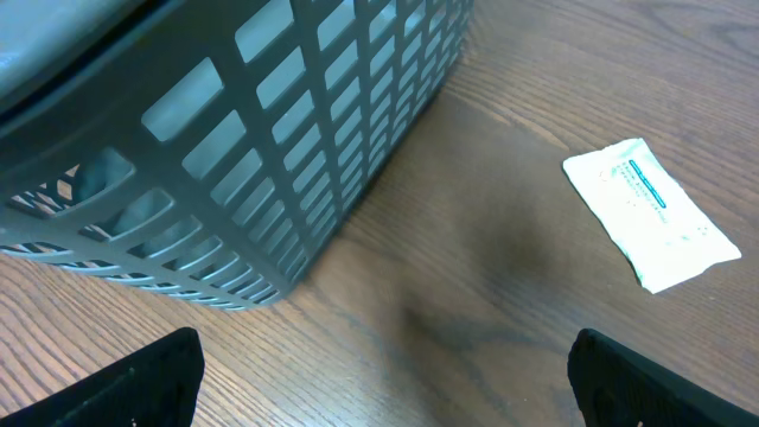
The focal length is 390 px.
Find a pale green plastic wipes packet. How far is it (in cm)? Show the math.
Location: (670, 242)
Opposite edges: (607, 147), (696, 275)
Size in pixels = sqrt((696 - 607)**2 + (275 - 147)**2) = 156 px
Actual size ~ 12.9 cm
Distance = focal length * actual size / size in pixels = 390 * 12.9 / 156 = 32.2 cm
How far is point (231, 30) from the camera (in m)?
0.110
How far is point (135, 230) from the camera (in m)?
0.131
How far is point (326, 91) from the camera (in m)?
0.179
